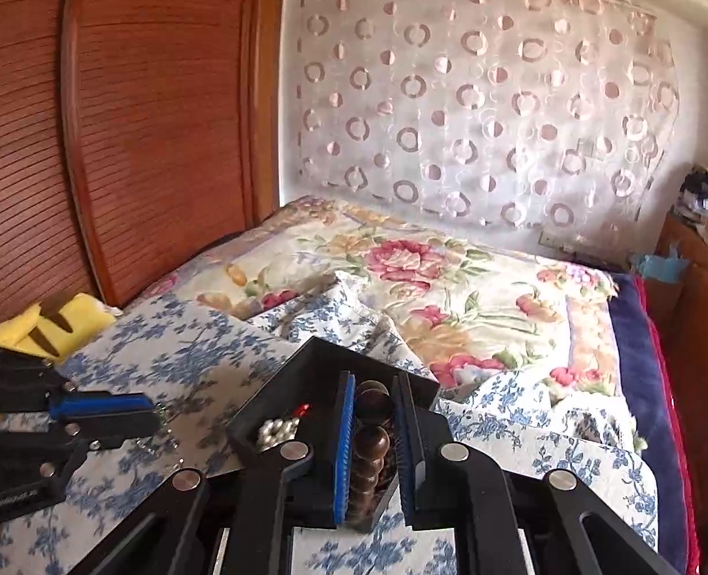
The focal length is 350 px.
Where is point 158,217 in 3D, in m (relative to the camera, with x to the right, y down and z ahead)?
(-0.619, -0.222, 0.972)

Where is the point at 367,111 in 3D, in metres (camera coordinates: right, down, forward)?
(0.067, -1.054, 1.906)

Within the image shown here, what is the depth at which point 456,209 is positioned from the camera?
78.19 inches

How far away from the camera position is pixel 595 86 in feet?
4.192

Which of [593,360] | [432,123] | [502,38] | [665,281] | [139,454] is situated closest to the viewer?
[139,454]

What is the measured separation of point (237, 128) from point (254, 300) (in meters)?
0.703

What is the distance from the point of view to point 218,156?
114.1 centimetres

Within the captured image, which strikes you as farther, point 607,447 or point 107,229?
point 107,229

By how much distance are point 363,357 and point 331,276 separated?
709mm

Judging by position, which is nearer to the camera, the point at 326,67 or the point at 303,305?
the point at 303,305

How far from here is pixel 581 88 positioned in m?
1.326

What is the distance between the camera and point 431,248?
4.087 ft

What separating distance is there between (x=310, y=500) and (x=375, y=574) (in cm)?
20.0

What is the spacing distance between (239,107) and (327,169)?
1095 mm

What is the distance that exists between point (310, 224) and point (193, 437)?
1.096m

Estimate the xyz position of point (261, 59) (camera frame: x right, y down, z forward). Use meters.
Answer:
(-0.579, -1.387, 1.758)

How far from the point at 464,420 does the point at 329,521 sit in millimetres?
278

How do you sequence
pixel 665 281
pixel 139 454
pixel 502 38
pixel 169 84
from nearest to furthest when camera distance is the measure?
pixel 139 454, pixel 169 84, pixel 665 281, pixel 502 38

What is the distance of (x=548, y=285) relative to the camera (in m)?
1.056

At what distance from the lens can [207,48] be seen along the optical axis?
89.2cm

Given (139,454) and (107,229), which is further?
(107,229)

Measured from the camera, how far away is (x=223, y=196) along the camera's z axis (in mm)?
1222

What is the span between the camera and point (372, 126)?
1943 mm
